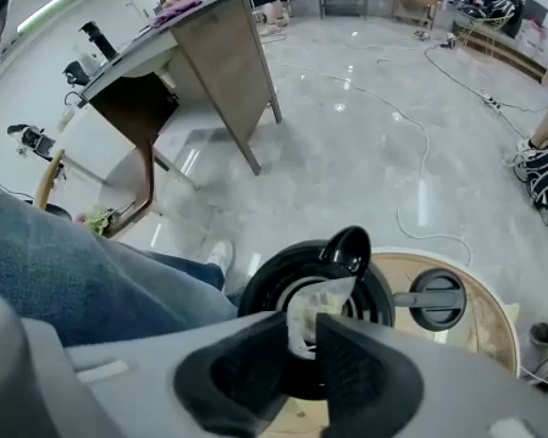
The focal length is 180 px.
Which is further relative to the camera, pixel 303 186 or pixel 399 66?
pixel 399 66

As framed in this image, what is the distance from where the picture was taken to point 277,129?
1105 mm

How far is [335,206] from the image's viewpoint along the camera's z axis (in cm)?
81.7

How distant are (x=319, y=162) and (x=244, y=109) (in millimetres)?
454

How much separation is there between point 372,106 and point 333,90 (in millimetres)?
324

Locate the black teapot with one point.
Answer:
[266,276]

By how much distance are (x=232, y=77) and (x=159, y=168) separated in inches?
39.77

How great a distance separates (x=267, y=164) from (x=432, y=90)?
137.4 cm

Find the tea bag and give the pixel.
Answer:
(313, 305)

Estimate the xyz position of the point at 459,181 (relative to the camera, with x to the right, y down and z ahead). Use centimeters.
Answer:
(94.9, -20.6, 65.4)

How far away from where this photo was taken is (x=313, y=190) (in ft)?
2.887

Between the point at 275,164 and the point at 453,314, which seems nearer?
the point at 453,314

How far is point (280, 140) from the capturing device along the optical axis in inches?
41.83

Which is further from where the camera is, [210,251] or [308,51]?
[308,51]

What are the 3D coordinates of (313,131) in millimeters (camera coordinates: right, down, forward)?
(223, -532, 1024)

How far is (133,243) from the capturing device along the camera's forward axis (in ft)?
3.723

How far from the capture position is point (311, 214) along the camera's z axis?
840mm

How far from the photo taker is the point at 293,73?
52.61 inches

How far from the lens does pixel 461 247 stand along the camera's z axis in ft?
1.841
